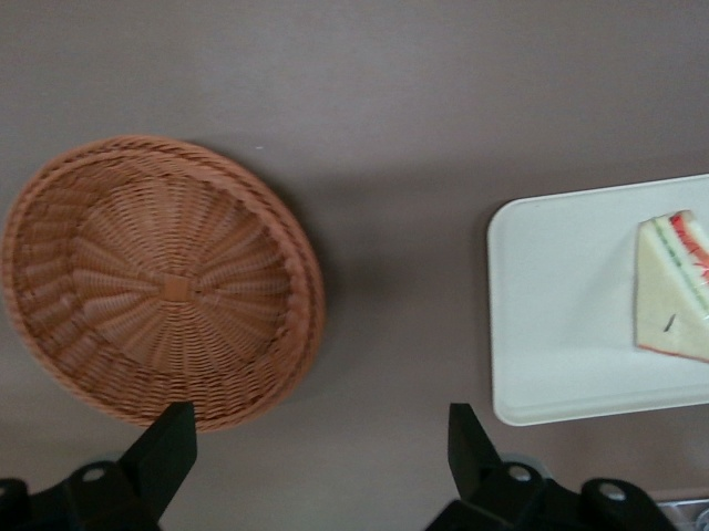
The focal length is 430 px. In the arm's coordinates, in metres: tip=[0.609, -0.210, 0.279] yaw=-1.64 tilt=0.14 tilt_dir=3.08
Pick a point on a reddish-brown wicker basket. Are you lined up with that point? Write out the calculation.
Reddish-brown wicker basket: pixel (167, 282)
Going straight down, the gripper lands at: (343, 239)
Offset right in the picture ≈ -0.176 m
Offset up in the picture ≈ -0.040 m
Picture right, in the arm's axes = (cos(yaw), sin(yaw)) = (cos(-1.64), sin(-1.64)) = (-0.069, -0.998)
Picture up, in the arm's axes = (-sin(yaw), cos(yaw)) = (0.998, -0.069)
Move = offset right × picture right + offset up × picture up = -0.176 × (-0.069, -0.998) + (-0.040) × (0.998, -0.069) = (-0.028, 0.178) m
New position = tip + move = (0.609, -0.210) + (-0.028, 0.178) = (0.581, -0.032) m
Distance to move = √((-0.028)² + 0.178²) = 0.180 m
Lined up (within 0.02 m)? 0.180 ≥ 0.02, so no
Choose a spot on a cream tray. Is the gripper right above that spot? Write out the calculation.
Cream tray: pixel (554, 320)
Going straight down, the gripper lands at: (343, 239)
Offset right in the picture ≈ 0.226 m
Offset up in the picture ≈ -0.092 m
Picture right, in the arm's axes = (cos(yaw), sin(yaw)) = (cos(-1.64), sin(-1.64)) = (-0.069, -0.998)
Picture up, in the arm's axes = (-sin(yaw), cos(yaw)) = (0.998, -0.069)
Move = offset right × picture right + offset up × picture up = 0.226 × (-0.069, -0.998) + (-0.092) × (0.998, -0.069) = (-0.107, -0.219) m
New position = tip + move = (0.609, -0.210) + (-0.107, -0.219) = (0.502, -0.429) m
Distance to move = √((-0.107)² + (-0.219)²) = 0.244 m
Lined up (within 0.02 m)? 0.244 ≥ 0.02, so no
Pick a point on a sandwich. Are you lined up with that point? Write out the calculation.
Sandwich: pixel (665, 293)
Going straight down, the gripper lands at: (343, 239)
Offset right in the picture ≈ 0.341 m
Offset up in the picture ≈ -0.062 m
Picture right, in the arm's axes = (cos(yaw), sin(yaw)) = (cos(-1.64), sin(-1.64)) = (-0.069, -0.998)
Picture up, in the arm's axes = (-sin(yaw), cos(yaw)) = (0.998, -0.069)
Move = offset right × picture right + offset up × picture up = 0.341 × (-0.069, -0.998) + (-0.062) × (0.998, -0.069) = (-0.085, -0.336) m
New position = tip + move = (0.609, -0.210) + (-0.085, -0.336) = (0.524, -0.546) m
Distance to move = √((-0.085)² + (-0.336)²) = 0.347 m
Lined up (within 0.02 m)? 0.347 ≥ 0.02, so no
